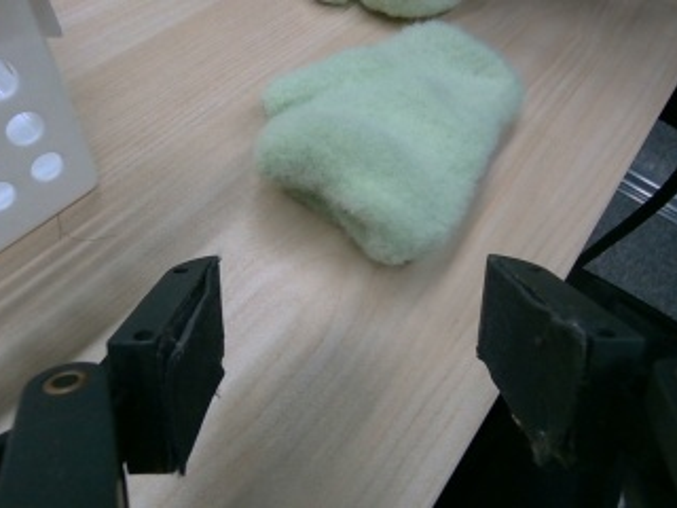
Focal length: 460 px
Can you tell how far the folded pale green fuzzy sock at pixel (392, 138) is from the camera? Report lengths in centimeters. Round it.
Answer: Maybe 15 cm.
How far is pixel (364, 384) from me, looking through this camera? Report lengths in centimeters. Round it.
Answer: Roughly 13 cm.
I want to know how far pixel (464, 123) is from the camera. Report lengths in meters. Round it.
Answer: The camera is 0.17 m from pixel (464, 123).
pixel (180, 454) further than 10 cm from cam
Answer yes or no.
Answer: no
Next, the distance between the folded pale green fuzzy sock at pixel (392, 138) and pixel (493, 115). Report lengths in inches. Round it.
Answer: I'd say 2 in.
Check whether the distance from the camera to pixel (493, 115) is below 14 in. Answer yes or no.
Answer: yes
